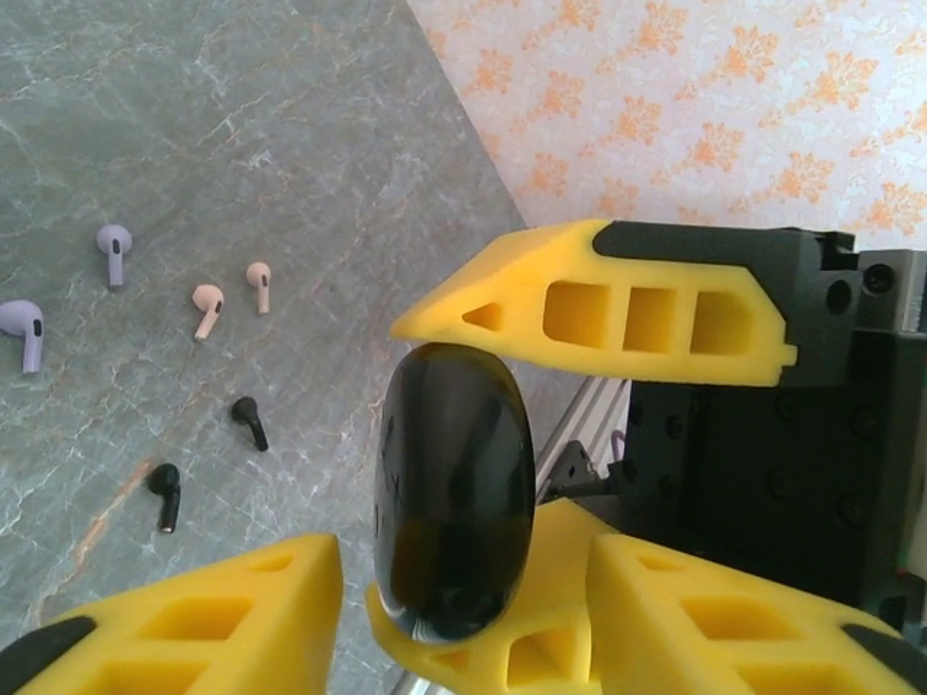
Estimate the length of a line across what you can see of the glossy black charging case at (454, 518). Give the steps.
True size ≈ 4.5 cm
Opposite edges: (454, 345), (454, 640)
Size in the image = 640 - 345 = 295 px
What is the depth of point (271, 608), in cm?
6.5
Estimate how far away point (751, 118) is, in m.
0.604
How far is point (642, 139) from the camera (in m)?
0.659
